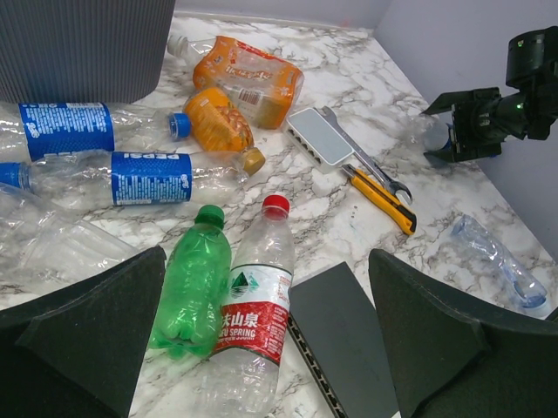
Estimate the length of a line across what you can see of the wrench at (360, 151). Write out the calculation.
Actual size ≈ 22.3 cm
Opposite edges: (318, 108), (411, 203)
Size in pixels = √((411 − 318)² + (203 − 108)²) = 133 px
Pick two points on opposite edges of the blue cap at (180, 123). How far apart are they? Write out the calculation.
Actual size ≈ 2.9 cm
Opposite edges: (180, 113), (180, 138)
Size in pixels = 138 − 113 = 25 px
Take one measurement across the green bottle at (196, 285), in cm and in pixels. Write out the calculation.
Actual size ≈ 15.7 cm
Opposite edges: (180, 356), (215, 206)
Size in pixels = √((215 − 180)² + (356 − 206)²) = 154 px
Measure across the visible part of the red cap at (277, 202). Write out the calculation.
Actual size ≈ 2.9 cm
Opposite edges: (264, 199), (289, 205)
Size in pixels = √((289 − 264)² + (205 − 199)²) = 26 px
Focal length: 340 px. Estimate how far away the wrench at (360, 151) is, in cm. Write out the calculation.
Depth = focal length × actual size ÷ size in pixels = 340 × 22.3 ÷ 133 = 57.0 cm
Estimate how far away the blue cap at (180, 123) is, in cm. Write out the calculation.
Depth = focal length × actual size ÷ size in pixels = 340 × 2.9 ÷ 25 = 39.4 cm
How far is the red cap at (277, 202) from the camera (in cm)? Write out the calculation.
Depth = focal length × actual size ÷ size in pixels = 340 × 2.9 ÷ 26 = 37.9 cm
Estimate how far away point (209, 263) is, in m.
0.31
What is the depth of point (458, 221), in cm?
55.4
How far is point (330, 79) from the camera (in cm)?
65.8
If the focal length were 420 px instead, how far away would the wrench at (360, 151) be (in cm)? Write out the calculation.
Depth = focal length × actual size ÷ size in pixels = 420 × 22.3 ÷ 133 = 70.4 cm
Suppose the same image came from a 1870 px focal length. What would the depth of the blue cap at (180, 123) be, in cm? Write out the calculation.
Depth = focal length × actual size ÷ size in pixels = 1870 × 2.9 ÷ 25 = 216.9 cm
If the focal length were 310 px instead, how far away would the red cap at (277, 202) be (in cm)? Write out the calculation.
Depth = focal length × actual size ÷ size in pixels = 310 × 2.9 ÷ 26 = 34.6 cm
